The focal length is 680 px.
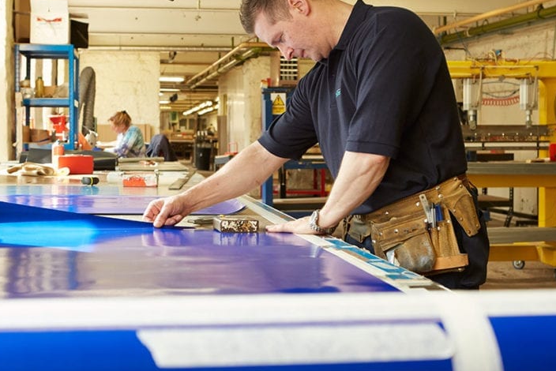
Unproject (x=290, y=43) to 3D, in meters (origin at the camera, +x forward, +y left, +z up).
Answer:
(2.03, -0.04, 0.43)

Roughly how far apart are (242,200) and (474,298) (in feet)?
6.77

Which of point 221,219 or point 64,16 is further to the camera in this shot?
point 64,16

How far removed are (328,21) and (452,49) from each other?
35.4 ft

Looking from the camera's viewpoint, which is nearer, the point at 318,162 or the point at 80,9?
the point at 318,162

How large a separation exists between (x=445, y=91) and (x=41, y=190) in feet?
5.75

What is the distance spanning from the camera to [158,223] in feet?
5.93

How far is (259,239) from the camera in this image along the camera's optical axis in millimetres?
1634

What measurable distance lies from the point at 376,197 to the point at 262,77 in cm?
1230

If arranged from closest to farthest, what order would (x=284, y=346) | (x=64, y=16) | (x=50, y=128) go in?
(x=284, y=346), (x=64, y=16), (x=50, y=128)

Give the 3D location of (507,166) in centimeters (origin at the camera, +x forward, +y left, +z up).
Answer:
(575, -191, 16)

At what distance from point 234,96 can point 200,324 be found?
1628 cm

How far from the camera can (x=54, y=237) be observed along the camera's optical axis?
1.55 metres

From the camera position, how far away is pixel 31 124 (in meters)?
7.68

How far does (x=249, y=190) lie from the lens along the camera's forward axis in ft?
7.67

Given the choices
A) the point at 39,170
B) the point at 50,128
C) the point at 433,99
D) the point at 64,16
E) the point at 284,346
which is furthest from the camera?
the point at 50,128

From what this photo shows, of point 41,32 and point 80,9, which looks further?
point 80,9

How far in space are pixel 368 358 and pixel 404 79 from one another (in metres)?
1.15

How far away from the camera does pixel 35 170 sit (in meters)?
3.57

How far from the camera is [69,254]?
1314mm

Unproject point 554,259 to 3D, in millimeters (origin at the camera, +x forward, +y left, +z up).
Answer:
(6304, -2495, -664)

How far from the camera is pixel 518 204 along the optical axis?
1108 cm

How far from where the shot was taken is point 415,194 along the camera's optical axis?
5.91 feet
